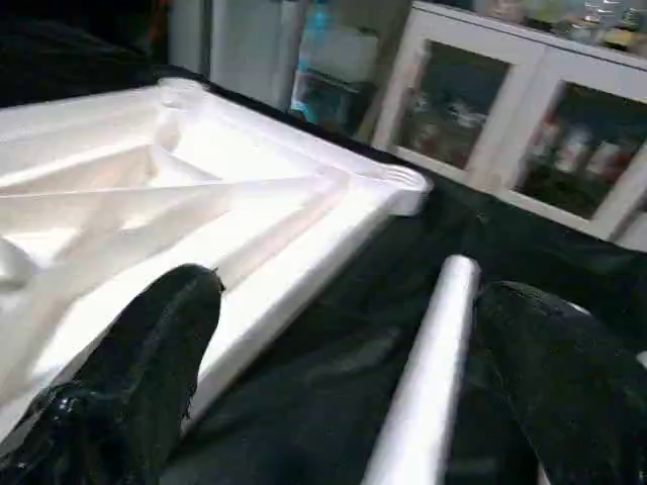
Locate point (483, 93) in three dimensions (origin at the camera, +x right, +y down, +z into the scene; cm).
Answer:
(43.8, -41.9, 109.2)

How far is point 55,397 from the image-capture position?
5.5 centimetres

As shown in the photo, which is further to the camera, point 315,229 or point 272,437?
point 315,229

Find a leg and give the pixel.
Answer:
(425, 373)

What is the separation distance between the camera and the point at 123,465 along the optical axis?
0.060 m

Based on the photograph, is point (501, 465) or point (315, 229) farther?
point (315, 229)

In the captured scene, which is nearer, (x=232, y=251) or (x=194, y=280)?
(x=194, y=280)

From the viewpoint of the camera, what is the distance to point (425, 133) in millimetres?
1224

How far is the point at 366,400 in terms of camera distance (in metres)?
0.226

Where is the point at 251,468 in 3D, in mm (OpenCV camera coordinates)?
(-33, 102, 183)

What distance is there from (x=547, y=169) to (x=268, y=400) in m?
1.151

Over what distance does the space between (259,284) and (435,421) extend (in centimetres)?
13.3

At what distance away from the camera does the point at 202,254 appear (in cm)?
27.5

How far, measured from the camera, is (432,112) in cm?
118.6

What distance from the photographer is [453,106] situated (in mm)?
1148

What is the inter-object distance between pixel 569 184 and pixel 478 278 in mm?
950

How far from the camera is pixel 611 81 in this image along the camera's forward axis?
36.99 inches

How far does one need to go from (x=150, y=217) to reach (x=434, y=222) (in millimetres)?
277
